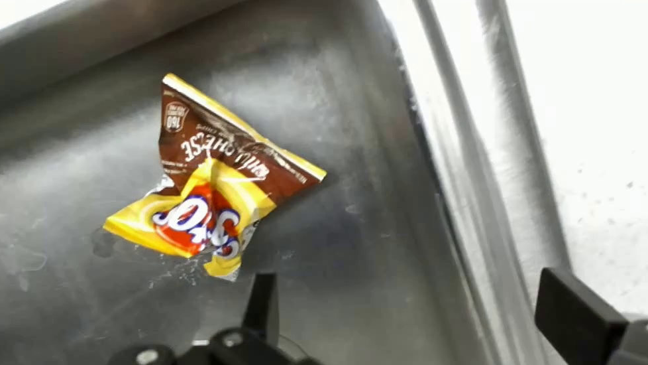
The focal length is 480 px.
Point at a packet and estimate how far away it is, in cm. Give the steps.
Position in the image: (234, 174)
Opposite edges: (164, 253), (246, 124)
Size in the image = sqrt((246 - 164)**2 + (253 - 124)**2) = 153 px
Real size ~ 10.5 cm
Depth = focal length * real size / size in the image = 480 * 10.5 / 153 = 32.9 cm
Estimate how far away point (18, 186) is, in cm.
36.2
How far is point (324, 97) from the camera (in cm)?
34.5
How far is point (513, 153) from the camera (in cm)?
23.5
